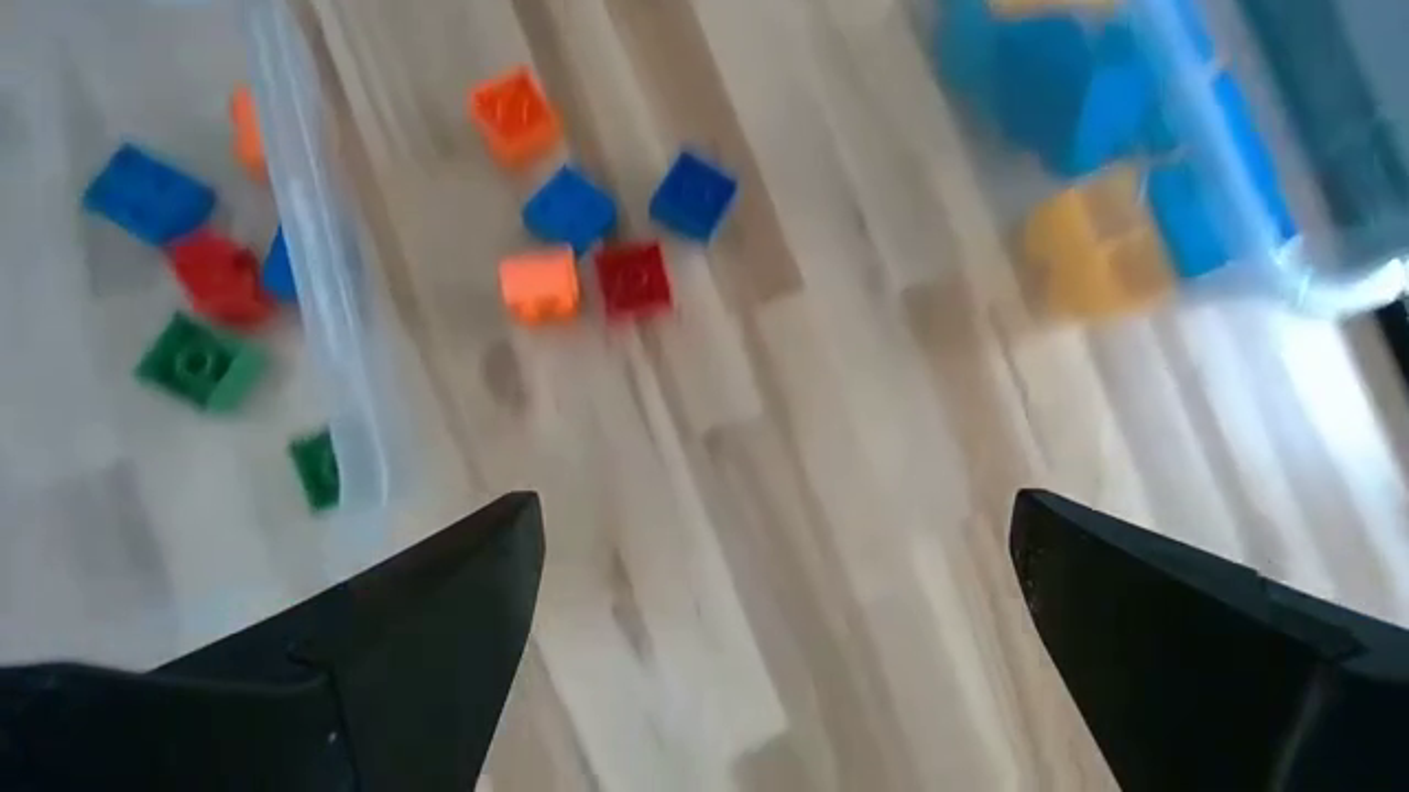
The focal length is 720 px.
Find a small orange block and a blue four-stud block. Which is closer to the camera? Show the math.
Small orange block: at (511, 111), depth ≈ 32.8 cm
Blue four-stud block: at (155, 199), depth ≈ 29.5 cm
Comparison: 29.5 < 32.8
Answer: blue four-stud block
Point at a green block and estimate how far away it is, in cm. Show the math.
Pixel: (203, 364)
Opposite edges: (185, 399), (218, 331)
Size in pixels = sqrt((218 - 185)^2 + (399 - 331)^2) = 76 px
True size ≈ 3.0 cm
Depth = focal length * true size / size in pixels = 720 * 3.0 / 76 = 28.4 cm
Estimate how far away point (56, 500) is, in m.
0.29
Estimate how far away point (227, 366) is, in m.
0.29
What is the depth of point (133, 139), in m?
0.31
